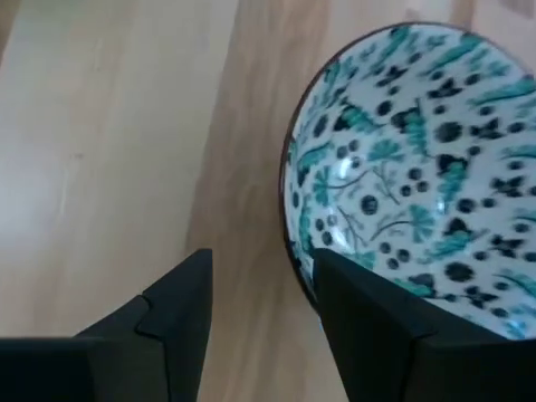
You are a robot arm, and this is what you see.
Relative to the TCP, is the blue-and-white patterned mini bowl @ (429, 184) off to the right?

Yep.

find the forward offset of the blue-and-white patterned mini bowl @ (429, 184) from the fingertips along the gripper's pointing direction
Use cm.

Approximately 6.4 centimeters.

